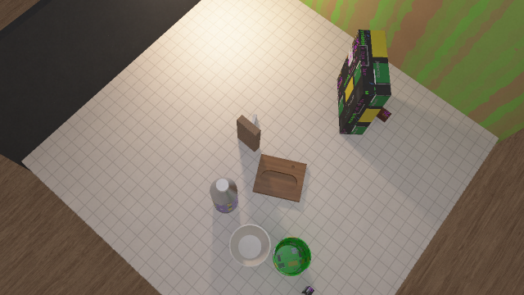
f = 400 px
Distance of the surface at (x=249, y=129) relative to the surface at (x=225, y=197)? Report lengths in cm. 19
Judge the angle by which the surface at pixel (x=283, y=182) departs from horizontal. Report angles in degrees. 0
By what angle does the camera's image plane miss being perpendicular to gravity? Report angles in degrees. 20
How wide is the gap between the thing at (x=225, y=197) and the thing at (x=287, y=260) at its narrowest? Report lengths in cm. 15
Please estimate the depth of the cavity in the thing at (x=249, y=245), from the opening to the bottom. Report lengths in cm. 4
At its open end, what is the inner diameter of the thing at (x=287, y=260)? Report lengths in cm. 9
